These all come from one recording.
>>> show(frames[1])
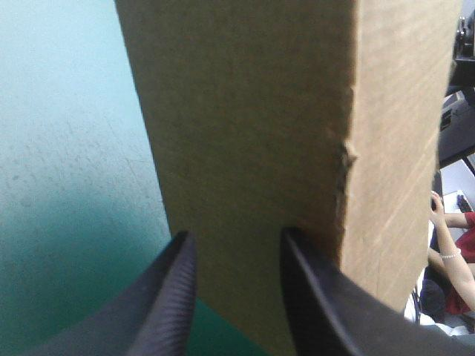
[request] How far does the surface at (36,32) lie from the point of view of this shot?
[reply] 16.3 in
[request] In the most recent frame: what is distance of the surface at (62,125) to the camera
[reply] 15.2 in
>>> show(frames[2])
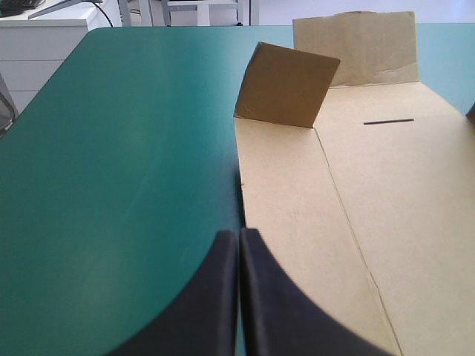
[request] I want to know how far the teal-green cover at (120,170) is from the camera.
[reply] 15.7 in
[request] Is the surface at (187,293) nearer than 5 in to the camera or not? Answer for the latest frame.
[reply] yes
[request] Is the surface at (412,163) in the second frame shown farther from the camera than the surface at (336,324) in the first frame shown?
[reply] yes
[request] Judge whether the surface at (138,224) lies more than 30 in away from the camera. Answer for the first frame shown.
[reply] no
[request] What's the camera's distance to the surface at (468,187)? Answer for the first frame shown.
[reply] 91.6 in
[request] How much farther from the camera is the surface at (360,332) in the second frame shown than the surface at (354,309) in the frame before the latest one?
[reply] 7.5 in
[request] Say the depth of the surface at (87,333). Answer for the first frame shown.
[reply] 2.6 in
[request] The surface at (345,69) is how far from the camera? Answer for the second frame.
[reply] 20.5 in
